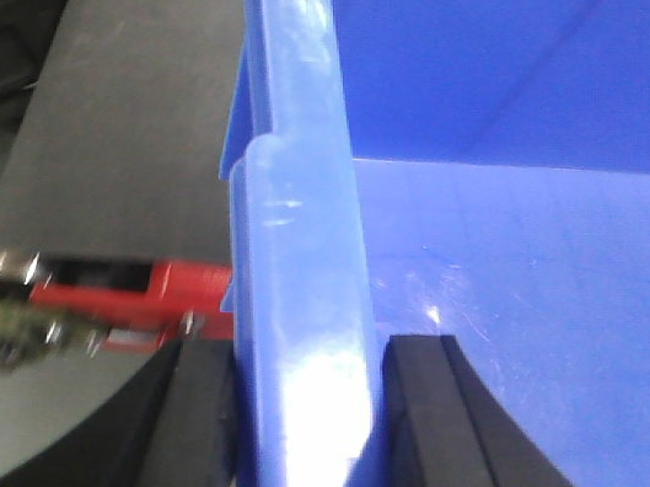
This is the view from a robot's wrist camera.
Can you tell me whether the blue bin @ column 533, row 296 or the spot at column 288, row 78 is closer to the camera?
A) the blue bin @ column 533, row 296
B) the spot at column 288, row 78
B)
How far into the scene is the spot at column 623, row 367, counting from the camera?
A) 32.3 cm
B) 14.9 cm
A)
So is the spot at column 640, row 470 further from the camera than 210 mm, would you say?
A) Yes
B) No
A)
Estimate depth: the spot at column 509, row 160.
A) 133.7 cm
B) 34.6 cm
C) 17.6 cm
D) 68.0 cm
B)
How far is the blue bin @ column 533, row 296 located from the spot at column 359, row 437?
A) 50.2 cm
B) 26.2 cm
B)
